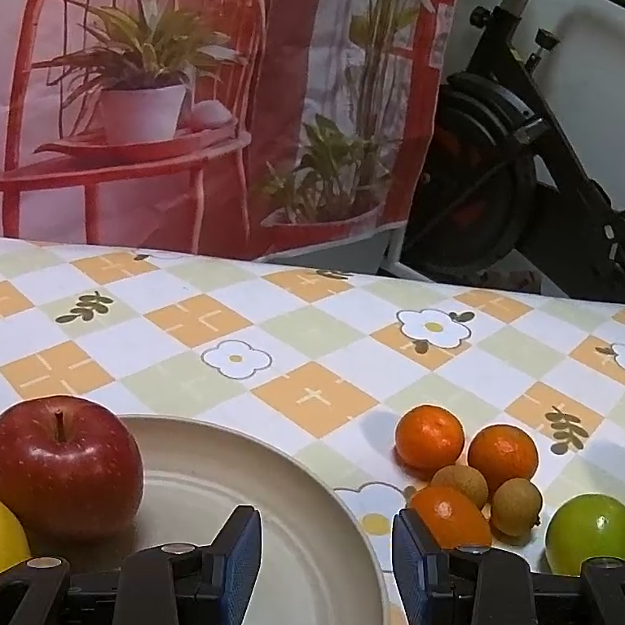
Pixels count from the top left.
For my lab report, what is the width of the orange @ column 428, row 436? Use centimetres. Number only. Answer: 3.7
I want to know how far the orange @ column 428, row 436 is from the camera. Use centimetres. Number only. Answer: 31.5
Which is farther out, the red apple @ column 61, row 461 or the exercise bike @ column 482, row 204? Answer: exercise bike
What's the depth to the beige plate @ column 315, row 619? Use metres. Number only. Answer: 0.235
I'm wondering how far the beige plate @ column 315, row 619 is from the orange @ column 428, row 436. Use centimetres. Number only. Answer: 12.0
